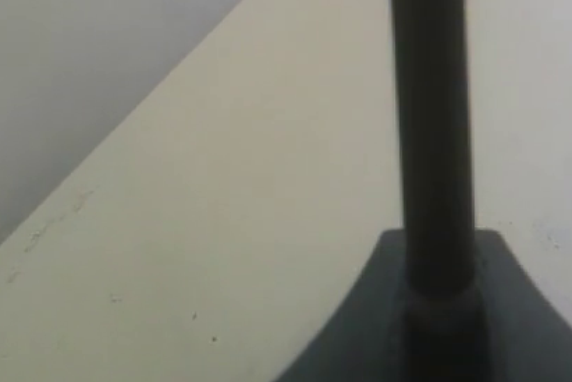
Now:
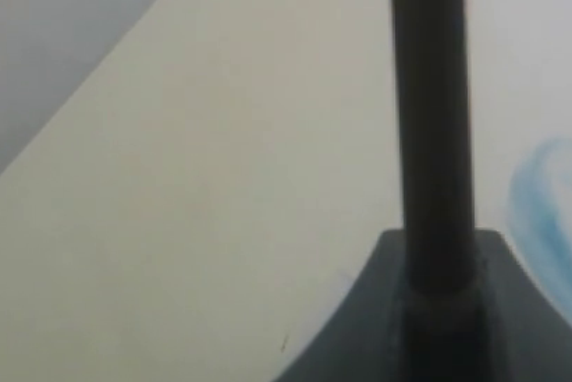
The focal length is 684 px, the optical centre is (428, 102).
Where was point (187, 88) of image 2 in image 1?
[302, 43]
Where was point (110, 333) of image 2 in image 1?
[229, 246]
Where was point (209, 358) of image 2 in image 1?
[313, 270]
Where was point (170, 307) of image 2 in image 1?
[281, 226]
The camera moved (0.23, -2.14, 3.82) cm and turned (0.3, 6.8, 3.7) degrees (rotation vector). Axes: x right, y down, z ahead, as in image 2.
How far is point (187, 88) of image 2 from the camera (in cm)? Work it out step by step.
In image 1: (302, 43)
Lens distortion: small
With the camera's turn undone = (302, 43) rotated by (-0.3, -6.8, -3.7) degrees = (212, 56)
Shift in y = 56 − 88 = -32 px
Pixels from centre = 56 − 102 = -46 px
Depth = (focal length × move down − pixels from centre × move ahead) ÷ shift = (684 × (-2.14) − (-46) × 3.82) ÷ (-32) = (-1463.76 − (-175.72)) ÷ (-32) = -1288.04 ÷ (-32) = 40.3 cm
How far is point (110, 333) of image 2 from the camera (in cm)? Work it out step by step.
In image 1: (229, 246)
Lens distortion: small
With the camera's turn undone = (229, 246) rotated by (-0.3, -6.8, -3.7) degrees = (148, 272)
Shift in y = 272 − 333 = -61 px
Pixels from centre = 272 − 102 = 170 px
Depth = (focal length × move down − pixels from centre × move ahead) ÷ shift = (684 × (-2.14) − 170 × 3.82) ÷ (-61) = (-1463.76 − 649.4) ÷ (-61) = -2113.16 ÷ (-61) = 34.6 cm
